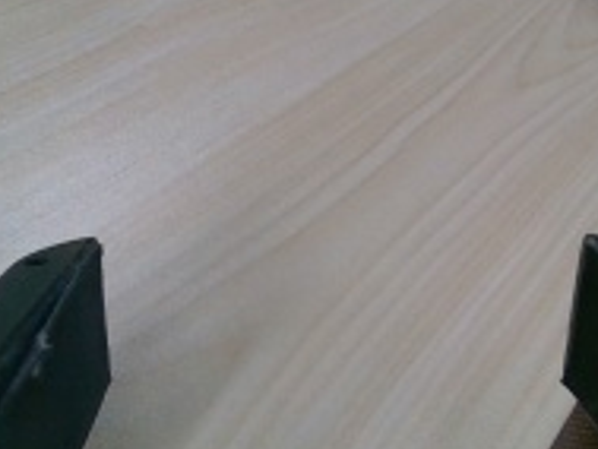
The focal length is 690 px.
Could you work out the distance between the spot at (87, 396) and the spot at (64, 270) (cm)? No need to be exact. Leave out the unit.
2
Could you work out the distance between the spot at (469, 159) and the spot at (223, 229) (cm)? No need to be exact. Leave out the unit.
9
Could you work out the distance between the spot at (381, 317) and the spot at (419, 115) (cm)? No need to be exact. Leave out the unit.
7
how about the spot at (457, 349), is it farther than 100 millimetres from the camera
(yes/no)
Yes.
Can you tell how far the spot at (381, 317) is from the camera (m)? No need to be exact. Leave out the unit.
0.17
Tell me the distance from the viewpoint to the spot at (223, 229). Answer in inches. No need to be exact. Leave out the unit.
6
